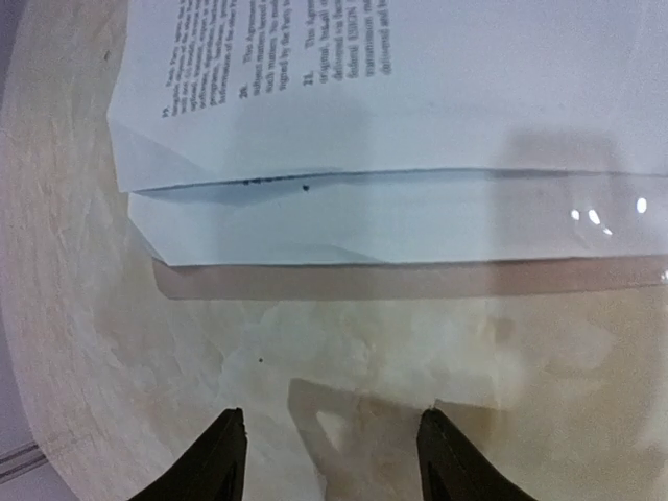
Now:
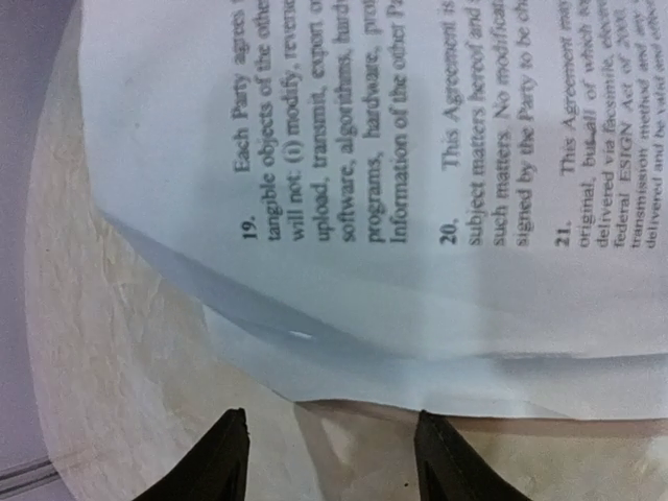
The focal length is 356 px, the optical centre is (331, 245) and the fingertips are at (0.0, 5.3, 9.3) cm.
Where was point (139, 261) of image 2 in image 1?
[72, 207]
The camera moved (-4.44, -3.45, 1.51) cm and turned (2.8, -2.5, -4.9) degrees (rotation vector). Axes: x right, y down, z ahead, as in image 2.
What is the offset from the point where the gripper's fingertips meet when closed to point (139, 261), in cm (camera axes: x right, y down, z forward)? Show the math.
Match in image 1: (72, 207)
Lens distortion: too large to triangulate
Estimated depth ≈ 15.8 cm
Right of the camera ≈ -9.5 cm
Down from the camera ≈ 0.8 cm
From the fingertips = (right, down, depth) - fingertips = (-9.5, 0.8, 15.8) - (0.0, 5.3, 9.3) = (-9.5, -4.5, 6.5) cm
Between the fingers? no
